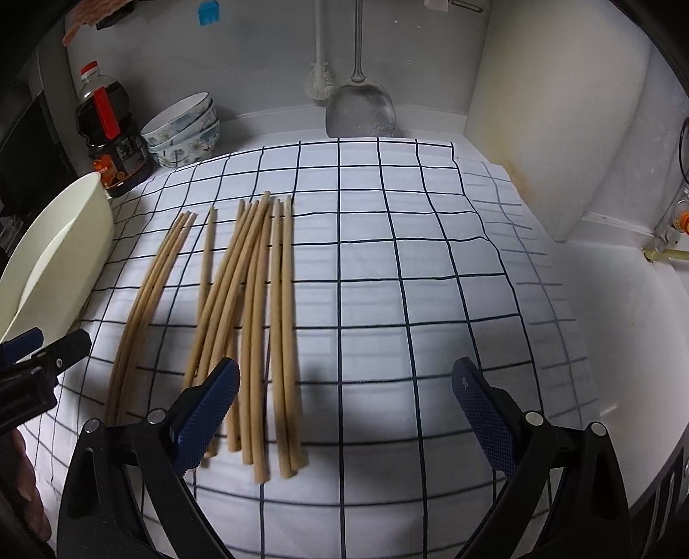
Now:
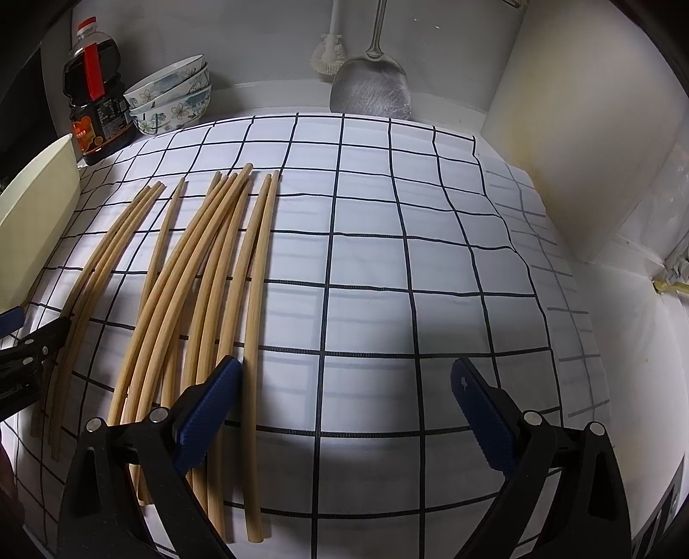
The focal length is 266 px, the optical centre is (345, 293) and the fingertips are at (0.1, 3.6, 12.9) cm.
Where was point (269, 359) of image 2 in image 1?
[301, 335]
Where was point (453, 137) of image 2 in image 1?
[433, 146]
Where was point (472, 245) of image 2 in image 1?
[449, 239]
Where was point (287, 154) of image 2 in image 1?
[296, 179]
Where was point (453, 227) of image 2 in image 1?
[434, 226]
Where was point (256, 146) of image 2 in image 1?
[270, 174]
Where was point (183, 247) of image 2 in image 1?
[228, 262]
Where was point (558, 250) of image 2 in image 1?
[533, 233]
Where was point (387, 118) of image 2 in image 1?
[375, 138]
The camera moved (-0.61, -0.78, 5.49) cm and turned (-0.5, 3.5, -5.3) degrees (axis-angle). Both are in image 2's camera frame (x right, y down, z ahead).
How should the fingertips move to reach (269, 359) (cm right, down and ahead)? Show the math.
In image 1: (301, 335)
Lens distortion: small
Corrected for the turn = (301, 335) rotated by (0.5, -3.5, 5.3) degrees = (281, 328)
Parallax in y = 328 - 359 = -31 px
Pixels from centre = 328 - 293 = 35 px
Depth = (focal length * move down - pixels from centre * move ahead) / parallax = (266 * (-0.78) - 35 * 5.49) / (-31) = (-207.48 - 192.15) / (-31) = -399.63 / (-31) = 12.9 cm
Right of the camera ~ -3.9 cm
Down from the camera ~ 3.4 cm
From the fingertips = (right, down, depth) - fingertips = (-3.9, 3.4, 12.9) - (0.1, 3.6, 12.9) = (-4.0, -0.2, 0.0) cm
If I closed now, would that point be between the fingertips? maybe
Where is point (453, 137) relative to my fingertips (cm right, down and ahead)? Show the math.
In image 1: (433, 146)
Lens distortion: too large to triangulate
Depth by eye ~ 22.7 cm
Right of the camera ~ 11.3 cm
Down from the camera ~ -16.4 cm
From the fingertips = (right, down, depth) - fingertips = (11.3, -16.4, 22.7) - (0.1, 3.6, 12.9) = (11.2, -20.0, 9.8) cm
If I closed now, would that point be between the fingertips? no
